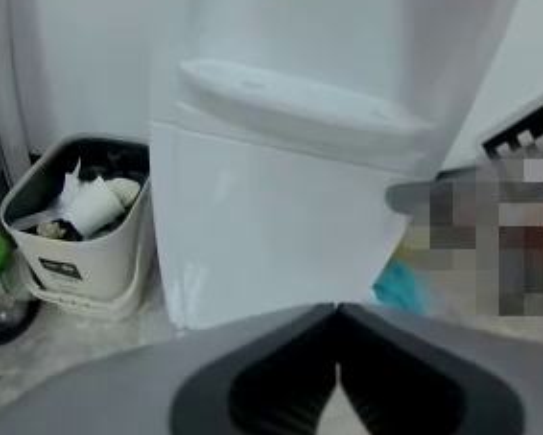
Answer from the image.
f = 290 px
Tell me whether point (71, 62) is closer to the camera than the white bin at (87, 248). Yes or no? No.
Identify whichever of point (252, 56) and point (94, 129) lies farther from the camera. Tell me briefly. Point (94, 129), I'd say.
Camera distance of point (131, 238)? Report lengths in cm. Tell me briefly. Maybe 41.3 cm.
Estimate the camera's range to point (194, 246). Report lengths in cm. Tell me briefly. It's 35.5 cm away.
What distance is point (75, 288) from the camera at? Report lengths in cm. Tell me briefly. Depth: 40.7 cm.
